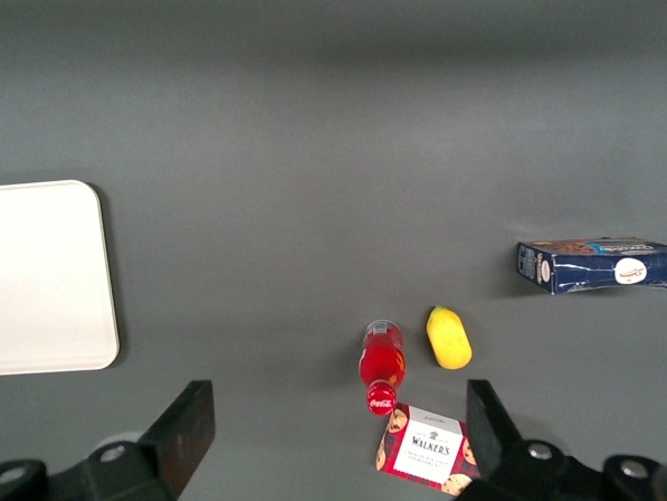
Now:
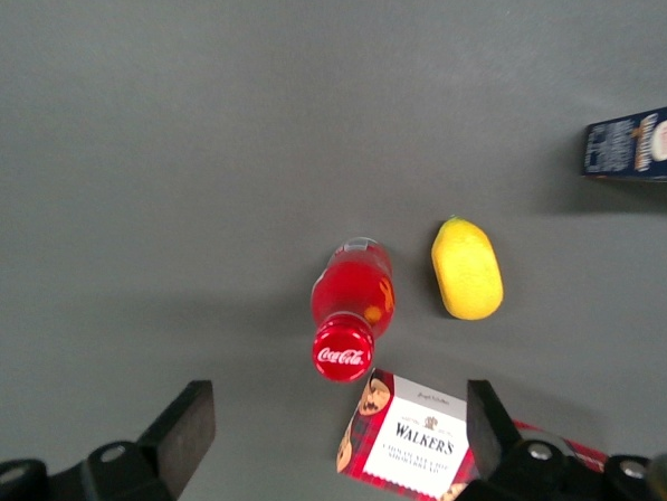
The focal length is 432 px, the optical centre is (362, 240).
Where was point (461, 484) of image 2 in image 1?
[458, 475]
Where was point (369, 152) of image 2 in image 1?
[383, 267]
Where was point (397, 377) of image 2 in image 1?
[411, 407]
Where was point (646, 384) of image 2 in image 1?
[574, 401]
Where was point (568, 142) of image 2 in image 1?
[507, 253]
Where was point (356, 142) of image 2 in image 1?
[375, 261]
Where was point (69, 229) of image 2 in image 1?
[198, 325]
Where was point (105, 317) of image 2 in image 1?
[221, 379]
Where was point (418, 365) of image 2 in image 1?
[423, 398]
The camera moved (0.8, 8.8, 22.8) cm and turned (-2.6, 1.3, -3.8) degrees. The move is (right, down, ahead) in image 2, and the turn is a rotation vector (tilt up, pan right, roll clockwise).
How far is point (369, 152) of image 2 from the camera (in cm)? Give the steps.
Same point in image 1: (383, 267)
Lens distortion: small
Corrected for the turn = (383, 267) rotated by (2.6, -1.3, 3.8) degrees = (372, 248)
Disparity in y = 248 - 152 = 96 px
Pixels from centre = 248 - 240 = 8 px
Depth = (focal length · move down - pixels from centre · move ahead) / disparity = (432 · 8.8 - 8 · 22.8) / 96 = (3801.6 - 182.4) / 96 = 3619.2 / 96 = 37.7 cm
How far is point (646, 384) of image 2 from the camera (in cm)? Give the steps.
Same point in image 1: (574, 401)
Lens distortion: small
Corrected for the turn = (574, 401) rotated by (2.6, -1.3, 3.8) degrees = (549, 390)
Disparity in x = 549 - 646 = -97 px
Pixels from centre = 549 - 362 = 187 px
Depth = (focal length · move right - pixels from centre · move ahead) / disparity = (432 · 0.8 - 187 · 22.8) / (-97) = (345.6 - 4263.6) / (-97) = -3918 / (-97) = 40.4 cm
